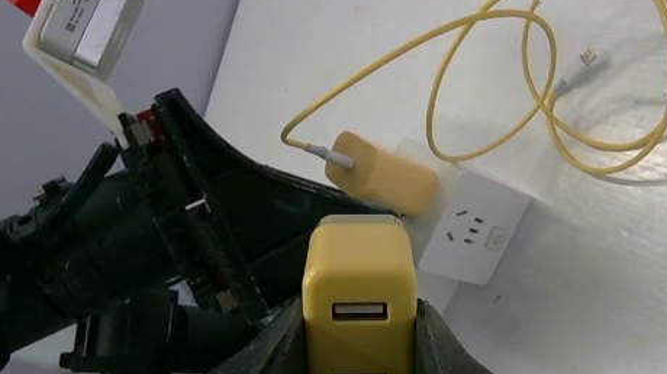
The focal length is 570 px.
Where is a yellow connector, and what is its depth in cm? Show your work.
Pixel: (360, 277)
Edges: (305, 316), (415, 316)
Apparent size = 415 - 305 = 110 px
Physical size: about 2.5 cm
Distance = focal length * physical size / apparent size = 570 * 2.5 / 110 = 13.0 cm
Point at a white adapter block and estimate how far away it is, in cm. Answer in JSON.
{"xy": [463, 235], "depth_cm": 30.6}
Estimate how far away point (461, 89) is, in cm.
38.3
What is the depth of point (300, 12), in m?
0.58
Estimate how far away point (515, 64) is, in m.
0.35
